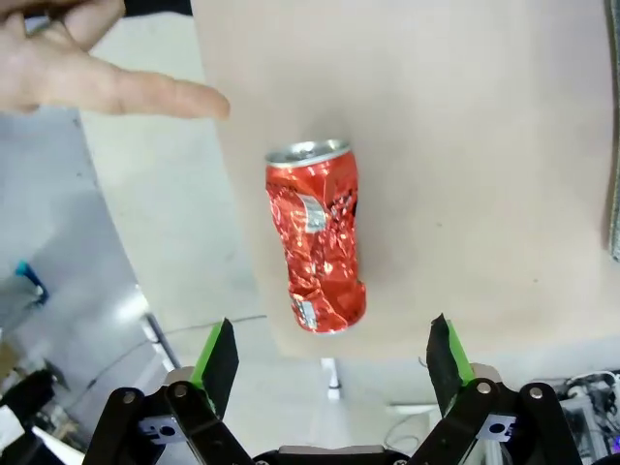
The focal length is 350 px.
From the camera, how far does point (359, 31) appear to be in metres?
0.183

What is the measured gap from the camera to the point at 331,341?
0.302m

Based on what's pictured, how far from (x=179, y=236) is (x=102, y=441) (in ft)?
4.733

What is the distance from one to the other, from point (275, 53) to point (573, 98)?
195 millimetres

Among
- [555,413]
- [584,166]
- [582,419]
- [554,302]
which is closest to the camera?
[555,413]

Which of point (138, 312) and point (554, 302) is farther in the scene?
point (138, 312)

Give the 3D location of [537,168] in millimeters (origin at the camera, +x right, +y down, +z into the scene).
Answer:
(148, -46, 197)

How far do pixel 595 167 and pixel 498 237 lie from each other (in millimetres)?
91

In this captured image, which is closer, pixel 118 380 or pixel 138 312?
pixel 138 312

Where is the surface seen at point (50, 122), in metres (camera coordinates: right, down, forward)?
(-1.231, -0.541, 1.252)

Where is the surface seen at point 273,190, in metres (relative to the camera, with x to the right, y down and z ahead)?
(-0.023, -0.027, 0.200)

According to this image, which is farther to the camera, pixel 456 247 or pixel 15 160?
pixel 15 160

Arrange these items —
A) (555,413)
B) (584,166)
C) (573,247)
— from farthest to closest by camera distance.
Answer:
(573,247)
(584,166)
(555,413)

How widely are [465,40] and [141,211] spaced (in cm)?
148.0

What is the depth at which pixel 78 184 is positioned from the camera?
1.375 meters

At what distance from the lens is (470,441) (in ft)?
0.247

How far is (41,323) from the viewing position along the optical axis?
203.2cm

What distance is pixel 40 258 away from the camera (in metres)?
1.714

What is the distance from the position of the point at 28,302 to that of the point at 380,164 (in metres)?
2.549

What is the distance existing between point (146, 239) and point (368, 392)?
1.323 m

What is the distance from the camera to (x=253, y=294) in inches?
58.60

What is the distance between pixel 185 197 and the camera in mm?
1319

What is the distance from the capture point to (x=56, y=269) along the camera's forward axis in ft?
5.609
